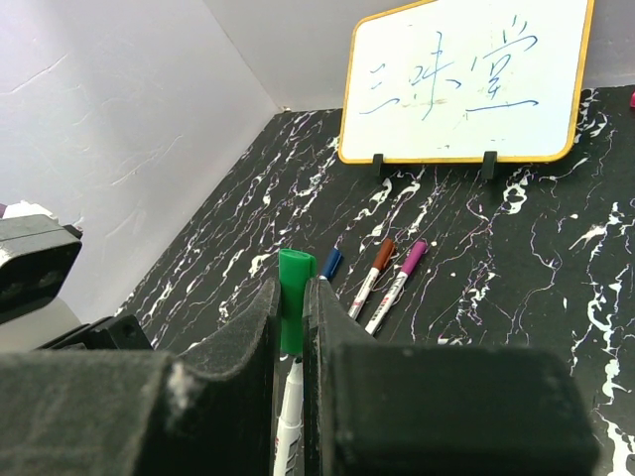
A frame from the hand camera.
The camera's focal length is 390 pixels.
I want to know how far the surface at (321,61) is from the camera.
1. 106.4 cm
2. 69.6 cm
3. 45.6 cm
2.

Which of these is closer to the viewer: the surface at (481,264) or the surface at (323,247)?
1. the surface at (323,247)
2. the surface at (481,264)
2.

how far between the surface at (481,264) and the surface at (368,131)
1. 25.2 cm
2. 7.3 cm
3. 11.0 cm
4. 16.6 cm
1.

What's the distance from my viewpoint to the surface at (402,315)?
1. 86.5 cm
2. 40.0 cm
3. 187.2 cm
2.

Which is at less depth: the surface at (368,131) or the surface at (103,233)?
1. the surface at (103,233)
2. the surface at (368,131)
2.

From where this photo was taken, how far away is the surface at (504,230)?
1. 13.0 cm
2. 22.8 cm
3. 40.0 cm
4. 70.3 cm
3.

